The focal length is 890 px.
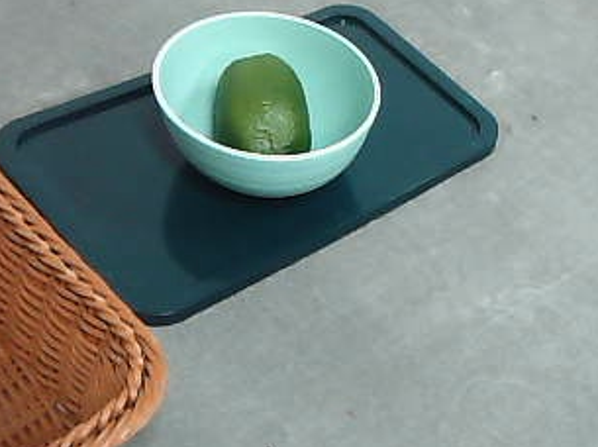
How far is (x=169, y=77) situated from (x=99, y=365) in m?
0.190

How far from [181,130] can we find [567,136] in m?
0.256

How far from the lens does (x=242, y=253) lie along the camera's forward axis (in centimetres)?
48.6

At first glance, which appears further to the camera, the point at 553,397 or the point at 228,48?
the point at 228,48

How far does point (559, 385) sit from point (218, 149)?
212 mm

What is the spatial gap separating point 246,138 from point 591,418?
23.7cm

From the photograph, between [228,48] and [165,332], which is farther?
[228,48]

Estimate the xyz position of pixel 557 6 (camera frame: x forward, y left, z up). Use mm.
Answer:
(674, -196, 165)

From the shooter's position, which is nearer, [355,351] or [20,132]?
[355,351]

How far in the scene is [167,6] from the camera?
63.3cm

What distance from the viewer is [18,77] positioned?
0.573m

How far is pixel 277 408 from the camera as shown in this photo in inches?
16.74

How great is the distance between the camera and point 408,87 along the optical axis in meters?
0.592

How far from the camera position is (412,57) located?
60.8cm

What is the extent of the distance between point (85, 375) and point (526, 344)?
0.719 ft

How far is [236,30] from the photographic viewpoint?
53.7cm

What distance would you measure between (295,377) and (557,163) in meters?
0.235

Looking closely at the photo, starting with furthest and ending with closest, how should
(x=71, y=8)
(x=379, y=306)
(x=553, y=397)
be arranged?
(x=71, y=8), (x=379, y=306), (x=553, y=397)

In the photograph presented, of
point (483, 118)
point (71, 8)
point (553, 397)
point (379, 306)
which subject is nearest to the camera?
point (553, 397)

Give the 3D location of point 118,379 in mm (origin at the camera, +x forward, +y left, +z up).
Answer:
(373, 72, -64)

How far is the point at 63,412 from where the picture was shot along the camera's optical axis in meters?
0.410

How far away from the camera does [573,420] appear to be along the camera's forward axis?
42.7 centimetres

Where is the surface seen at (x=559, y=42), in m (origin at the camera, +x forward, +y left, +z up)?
(0.645, -0.190, 0.133)
